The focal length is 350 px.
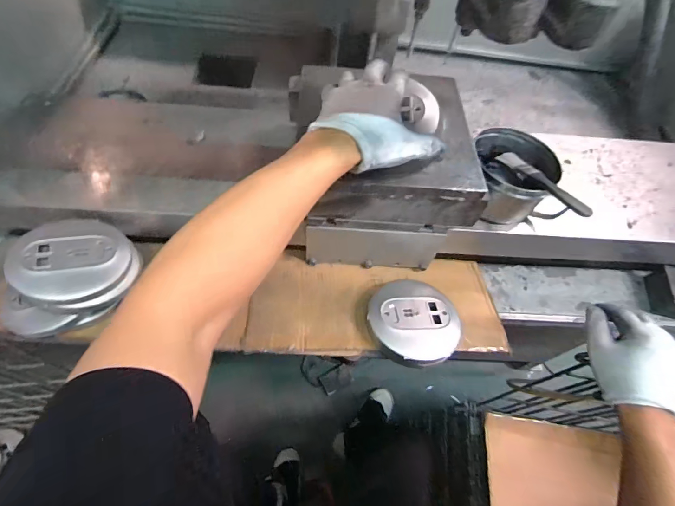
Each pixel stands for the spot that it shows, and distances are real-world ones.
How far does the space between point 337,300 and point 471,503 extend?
468mm

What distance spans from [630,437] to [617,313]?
13.6 cm

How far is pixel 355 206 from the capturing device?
0.491 meters

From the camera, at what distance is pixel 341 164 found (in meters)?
0.355

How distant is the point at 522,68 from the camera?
1.003m

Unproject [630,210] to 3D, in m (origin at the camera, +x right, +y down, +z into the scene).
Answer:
(0.494, -0.071, 0.598)

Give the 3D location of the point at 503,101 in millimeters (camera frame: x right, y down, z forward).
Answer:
(440, -402, 943)

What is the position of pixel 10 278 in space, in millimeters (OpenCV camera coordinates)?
(-393, 30, 427)

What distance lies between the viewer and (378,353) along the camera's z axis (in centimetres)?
50.1

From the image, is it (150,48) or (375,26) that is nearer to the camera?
(375,26)

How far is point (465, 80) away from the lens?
3.245 ft

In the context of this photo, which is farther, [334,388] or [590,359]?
[334,388]

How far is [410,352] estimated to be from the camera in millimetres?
478

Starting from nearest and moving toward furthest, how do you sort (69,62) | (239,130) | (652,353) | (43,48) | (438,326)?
(652,353) → (438,326) → (239,130) → (43,48) → (69,62)

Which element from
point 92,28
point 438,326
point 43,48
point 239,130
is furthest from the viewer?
point 92,28

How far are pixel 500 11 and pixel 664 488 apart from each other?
0.446 metres

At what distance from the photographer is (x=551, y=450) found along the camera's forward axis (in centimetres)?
65.5

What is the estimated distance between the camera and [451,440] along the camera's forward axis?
2.481 ft

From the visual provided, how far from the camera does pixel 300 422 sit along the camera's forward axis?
3.728 ft

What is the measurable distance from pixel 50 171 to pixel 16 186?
48 mm

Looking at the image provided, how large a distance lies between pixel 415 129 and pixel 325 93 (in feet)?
0.376

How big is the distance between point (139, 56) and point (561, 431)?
1265 mm
